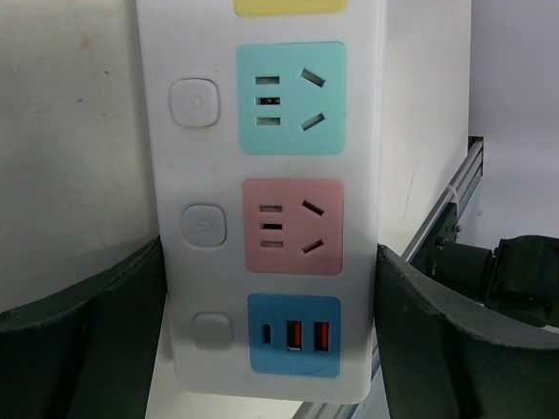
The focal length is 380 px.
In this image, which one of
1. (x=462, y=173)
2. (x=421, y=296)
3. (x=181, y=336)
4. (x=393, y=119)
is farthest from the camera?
(x=462, y=173)

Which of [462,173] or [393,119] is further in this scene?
[462,173]

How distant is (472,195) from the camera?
2.010 ft

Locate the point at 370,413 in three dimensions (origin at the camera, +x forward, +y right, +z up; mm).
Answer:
(372, 90, -203)

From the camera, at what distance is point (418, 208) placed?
0.408 meters

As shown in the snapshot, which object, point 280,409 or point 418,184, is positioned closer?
point 280,409

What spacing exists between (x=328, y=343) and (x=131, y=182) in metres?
0.093

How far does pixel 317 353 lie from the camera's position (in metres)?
0.135

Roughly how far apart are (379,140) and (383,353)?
0.226 ft

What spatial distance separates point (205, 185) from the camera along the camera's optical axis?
126 mm

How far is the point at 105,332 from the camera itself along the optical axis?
0.092 metres

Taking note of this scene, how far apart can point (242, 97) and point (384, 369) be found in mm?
97

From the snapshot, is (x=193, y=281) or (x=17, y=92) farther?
(x=193, y=281)

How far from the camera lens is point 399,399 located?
0.347ft

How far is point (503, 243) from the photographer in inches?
15.79

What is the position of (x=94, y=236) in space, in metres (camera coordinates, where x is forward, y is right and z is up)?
(0.134, -0.065, -0.009)

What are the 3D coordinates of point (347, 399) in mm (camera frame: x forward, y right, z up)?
(139, 25, -70)

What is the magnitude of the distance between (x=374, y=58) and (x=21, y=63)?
10.2cm

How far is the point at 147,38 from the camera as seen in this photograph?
116mm

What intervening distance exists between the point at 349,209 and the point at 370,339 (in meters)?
0.049

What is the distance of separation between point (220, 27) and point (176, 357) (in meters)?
0.119

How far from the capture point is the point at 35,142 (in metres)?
0.115

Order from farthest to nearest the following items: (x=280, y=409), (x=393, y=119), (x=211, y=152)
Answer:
(x=393, y=119), (x=280, y=409), (x=211, y=152)
